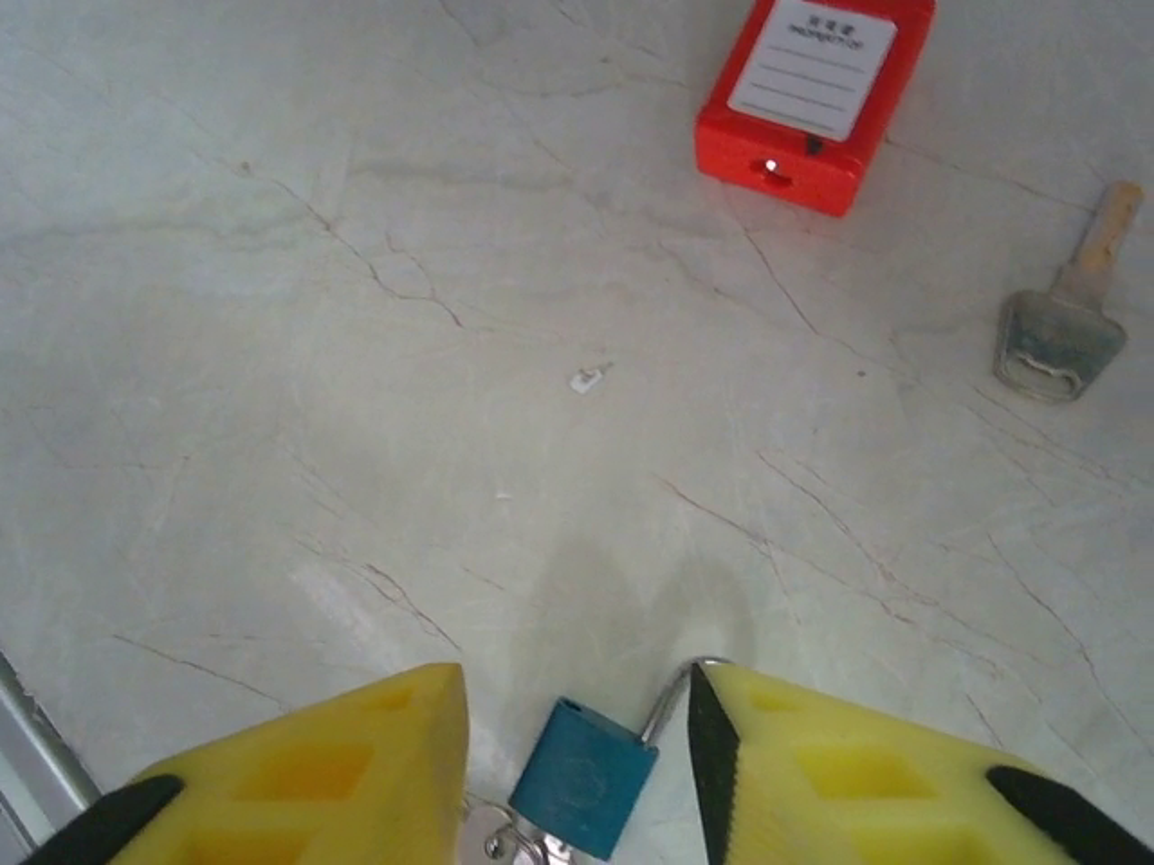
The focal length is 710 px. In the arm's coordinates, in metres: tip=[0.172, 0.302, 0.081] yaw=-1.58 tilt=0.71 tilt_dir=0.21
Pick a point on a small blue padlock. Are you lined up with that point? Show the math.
Small blue padlock: pixel (583, 779)
Going straight down, the gripper lands at: (637, 660)
Gap right in the picture ≈ -0.012 m
Gap up in the picture ≈ -0.023 m
Picture right, in the arm's axes = (cos(yaw), sin(yaw)) = (cos(-1.58), sin(-1.58)) = (-0.009, -1.000)
Picture up, in the arm's axes = (-sin(yaw), cos(yaw)) = (1.000, -0.009)
Move = gap right × picture right + gap up × picture up = -0.012 × (-0.009, -1.000) + (-0.023) × (1.000, -0.009) = (-0.023, 0.012) m
Goal = tip + move = (0.172, 0.302) + (-0.023, 0.012) = (0.149, 0.314) m
Length of the move = √((-0.023)² + 0.012²) = 0.026 m
Lined up (within 0.02 m)? 0.026 ≥ 0.02, so no
